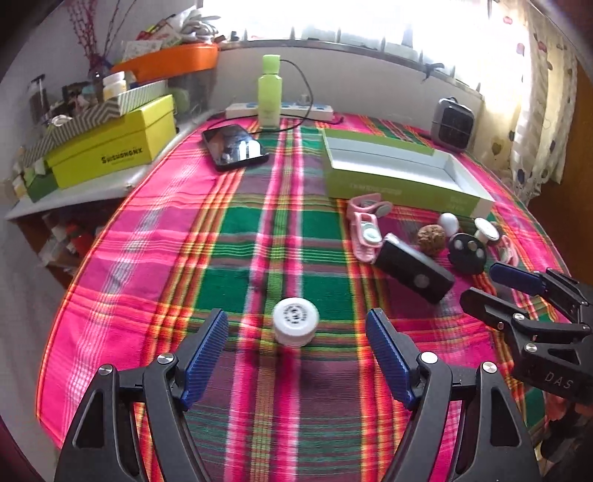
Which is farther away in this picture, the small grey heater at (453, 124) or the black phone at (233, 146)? The small grey heater.
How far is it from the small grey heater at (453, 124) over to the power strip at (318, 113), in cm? 34.5 cm.
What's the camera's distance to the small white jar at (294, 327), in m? 0.124 m.
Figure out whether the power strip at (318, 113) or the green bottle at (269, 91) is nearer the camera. The green bottle.
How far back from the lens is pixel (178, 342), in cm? 12.9 cm.
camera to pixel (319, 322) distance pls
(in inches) 5.8 in.
